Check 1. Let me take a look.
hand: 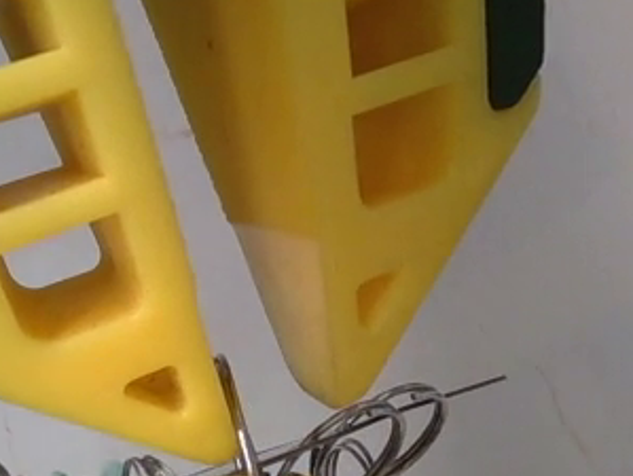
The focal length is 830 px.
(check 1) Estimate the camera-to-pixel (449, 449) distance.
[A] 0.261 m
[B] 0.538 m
[B] 0.538 m
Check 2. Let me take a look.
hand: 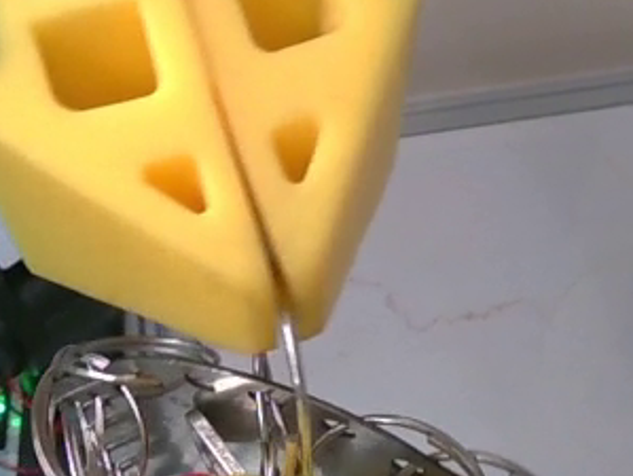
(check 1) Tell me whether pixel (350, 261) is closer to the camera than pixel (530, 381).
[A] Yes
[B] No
[A] Yes
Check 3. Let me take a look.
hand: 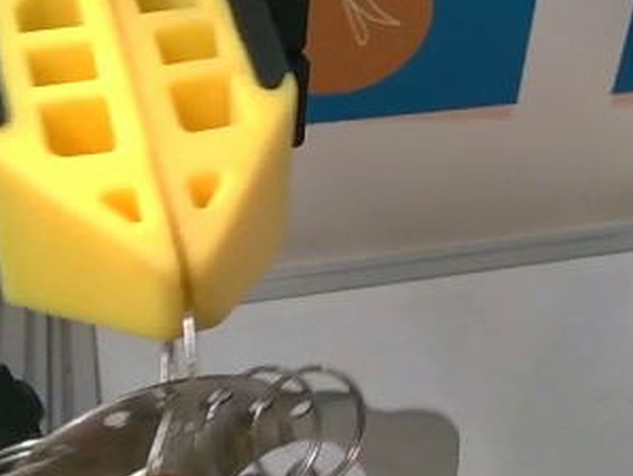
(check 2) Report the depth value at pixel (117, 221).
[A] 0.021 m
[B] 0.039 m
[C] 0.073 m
[C] 0.073 m
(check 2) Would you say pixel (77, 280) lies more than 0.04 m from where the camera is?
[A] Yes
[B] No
[A] Yes
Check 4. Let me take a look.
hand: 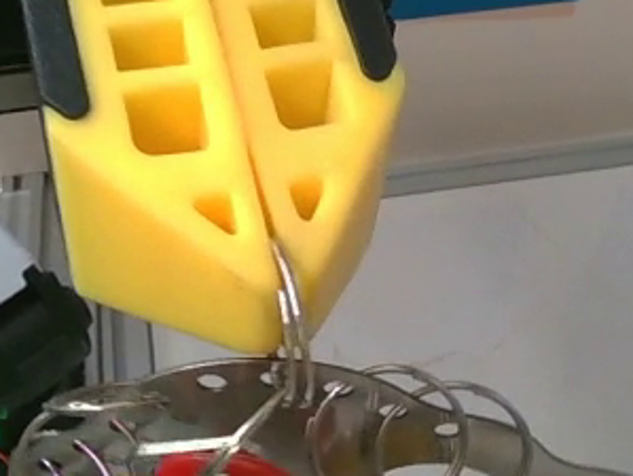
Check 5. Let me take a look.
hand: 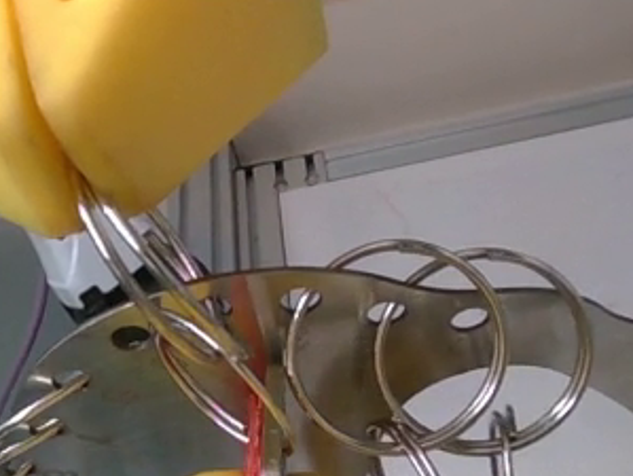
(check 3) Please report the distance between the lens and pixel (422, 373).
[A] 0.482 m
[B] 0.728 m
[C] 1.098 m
[B] 0.728 m
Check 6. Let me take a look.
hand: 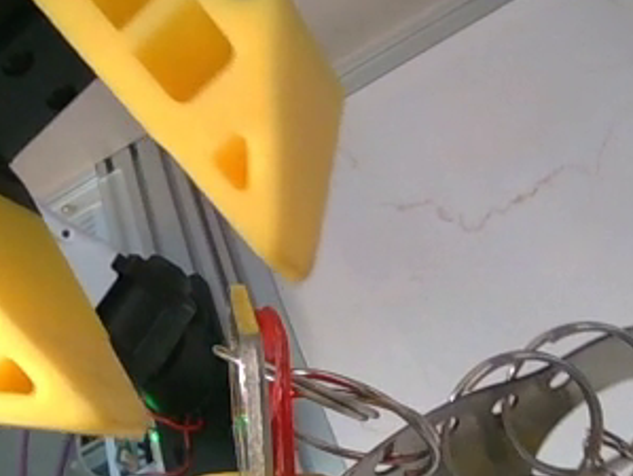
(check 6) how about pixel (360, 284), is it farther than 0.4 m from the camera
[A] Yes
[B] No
[A] Yes
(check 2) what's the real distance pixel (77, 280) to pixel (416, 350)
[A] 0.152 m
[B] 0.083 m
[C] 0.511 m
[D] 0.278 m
[C] 0.511 m
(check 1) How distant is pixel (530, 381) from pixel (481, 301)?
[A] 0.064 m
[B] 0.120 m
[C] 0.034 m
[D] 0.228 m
[A] 0.064 m
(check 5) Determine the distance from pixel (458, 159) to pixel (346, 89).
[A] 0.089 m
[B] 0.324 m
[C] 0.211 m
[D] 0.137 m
[D] 0.137 m
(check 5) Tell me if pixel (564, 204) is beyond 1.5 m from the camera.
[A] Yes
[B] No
[B] No
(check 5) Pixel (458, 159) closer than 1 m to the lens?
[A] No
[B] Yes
[B] Yes
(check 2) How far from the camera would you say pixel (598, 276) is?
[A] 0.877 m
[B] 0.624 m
[B] 0.624 m
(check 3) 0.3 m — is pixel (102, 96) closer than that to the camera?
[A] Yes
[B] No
[A] Yes
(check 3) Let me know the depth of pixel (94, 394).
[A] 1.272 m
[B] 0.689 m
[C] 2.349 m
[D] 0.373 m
[B] 0.689 m
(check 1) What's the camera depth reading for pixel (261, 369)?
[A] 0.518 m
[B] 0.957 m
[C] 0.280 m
[A] 0.518 m
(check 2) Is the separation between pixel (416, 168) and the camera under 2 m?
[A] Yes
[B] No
[A] Yes
